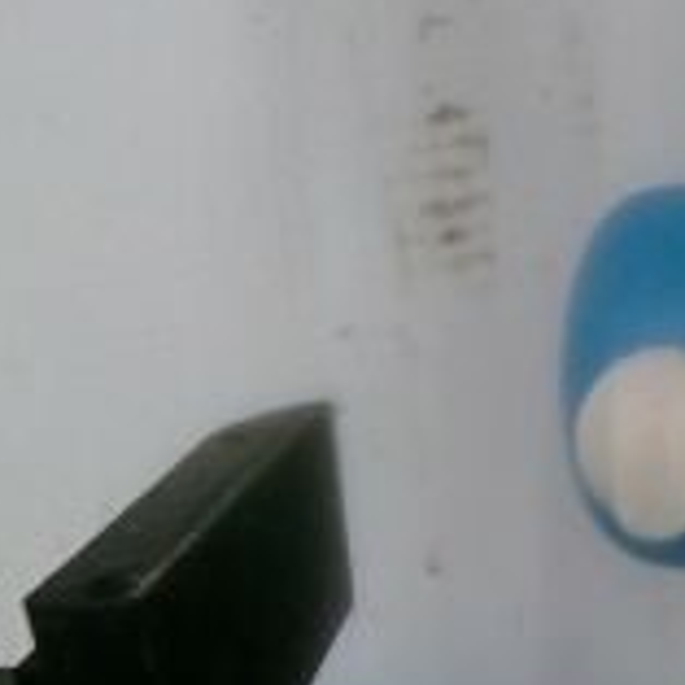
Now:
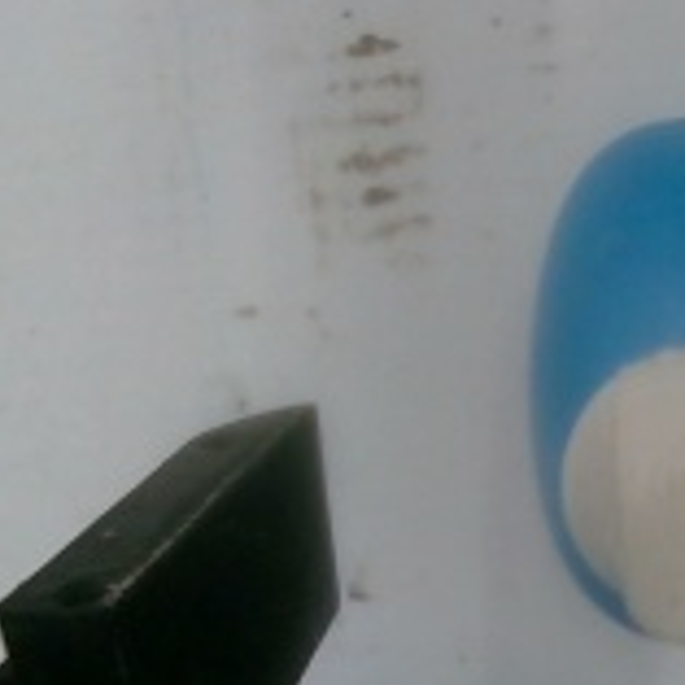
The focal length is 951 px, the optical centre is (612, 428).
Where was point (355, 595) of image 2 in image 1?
[430, 570]
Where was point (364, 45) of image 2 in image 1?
[441, 114]
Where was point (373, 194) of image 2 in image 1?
[448, 234]
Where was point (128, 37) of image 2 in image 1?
[253, 111]
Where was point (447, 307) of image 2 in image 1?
[508, 327]
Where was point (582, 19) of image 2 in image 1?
[618, 89]
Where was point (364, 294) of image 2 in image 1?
[440, 316]
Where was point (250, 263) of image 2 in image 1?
[348, 292]
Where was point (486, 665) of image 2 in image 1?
[540, 630]
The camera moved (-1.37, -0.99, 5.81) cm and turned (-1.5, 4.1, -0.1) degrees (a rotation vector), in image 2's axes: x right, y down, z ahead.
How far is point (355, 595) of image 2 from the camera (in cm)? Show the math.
Match in image 1: (430, 570)
Lens distortion: small
With the camera's turn undone = (430, 570) rotated by (1.5, -4.1, 0.1) degrees = (359, 546)
Parallax in y = 546 - 595 = -49 px
Pixels from centre = 546 - 428 = 118 px
Depth = (focal length × move down - pixels from centre × move ahead) / parallax = (951 × (-0.99) - 118 × 5.81) / (-49) = (-941.49 - 685.58) / (-49) = -1627.07 / (-49) = 33.2 cm
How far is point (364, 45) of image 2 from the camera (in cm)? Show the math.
Match in image 1: (441, 114)
Lens distortion: small
With the camera's turn undone = (441, 114) rotated by (1.5, -4.1, 0.1) degrees = (368, 81)
Parallax in y = 81 - 45 = 36 px
Pixels from centre = 81 - 428 = -347 px
Depth = (focal length × move down - pixels from centre × move ahead) / parallax = (951 × (-0.99) - (-347) × 5.81) / 36 = (-941.49 - (-2016.07)) / 36 = 1074.58 / 36 = 29.8 cm
